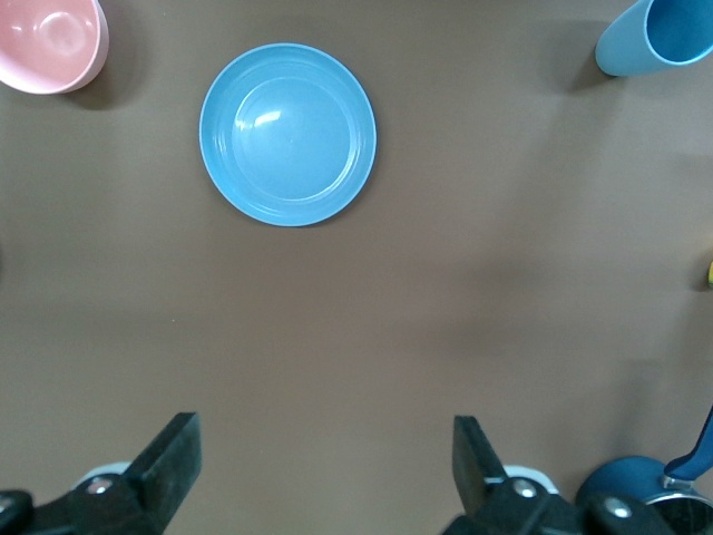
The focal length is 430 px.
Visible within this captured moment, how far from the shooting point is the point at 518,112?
1.663 ft

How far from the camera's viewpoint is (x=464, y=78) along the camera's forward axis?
49.8 centimetres

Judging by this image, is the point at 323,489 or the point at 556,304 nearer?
the point at 556,304

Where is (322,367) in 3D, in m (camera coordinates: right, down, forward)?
(-0.049, 0.130, 0.573)

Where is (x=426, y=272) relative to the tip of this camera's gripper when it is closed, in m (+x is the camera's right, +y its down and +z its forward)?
(0.095, -0.056, 0.383)

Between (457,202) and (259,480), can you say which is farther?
(259,480)

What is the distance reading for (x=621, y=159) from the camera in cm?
52.1

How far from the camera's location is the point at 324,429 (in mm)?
594

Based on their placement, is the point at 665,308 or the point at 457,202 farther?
the point at 665,308

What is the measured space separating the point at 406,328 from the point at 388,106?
27.5 cm

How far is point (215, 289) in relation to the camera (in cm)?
54.7

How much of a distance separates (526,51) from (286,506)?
0.677 metres

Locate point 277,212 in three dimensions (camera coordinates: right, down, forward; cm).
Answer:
(-9.7, -6.8, 51.5)

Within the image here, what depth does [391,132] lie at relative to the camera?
20.05 inches

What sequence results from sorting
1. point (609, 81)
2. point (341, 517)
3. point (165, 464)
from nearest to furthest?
point (165, 464)
point (609, 81)
point (341, 517)

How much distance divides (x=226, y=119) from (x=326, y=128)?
4.52 inches

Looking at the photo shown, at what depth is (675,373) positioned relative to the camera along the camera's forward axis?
58.6cm

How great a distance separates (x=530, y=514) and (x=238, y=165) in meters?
0.482

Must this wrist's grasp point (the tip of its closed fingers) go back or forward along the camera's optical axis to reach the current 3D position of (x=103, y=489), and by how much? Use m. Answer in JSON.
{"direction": "back", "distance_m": 0.061}

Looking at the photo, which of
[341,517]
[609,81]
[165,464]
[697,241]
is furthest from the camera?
[341,517]

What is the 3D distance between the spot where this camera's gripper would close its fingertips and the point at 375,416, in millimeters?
451

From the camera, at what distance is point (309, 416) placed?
589mm

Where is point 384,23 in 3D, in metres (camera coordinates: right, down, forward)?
(0.029, -0.277, 0.484)

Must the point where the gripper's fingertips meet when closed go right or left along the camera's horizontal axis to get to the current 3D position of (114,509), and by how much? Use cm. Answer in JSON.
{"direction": "left", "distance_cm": 4.4}

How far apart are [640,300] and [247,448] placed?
1.856ft

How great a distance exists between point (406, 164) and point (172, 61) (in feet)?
0.961

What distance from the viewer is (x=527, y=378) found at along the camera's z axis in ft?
1.913
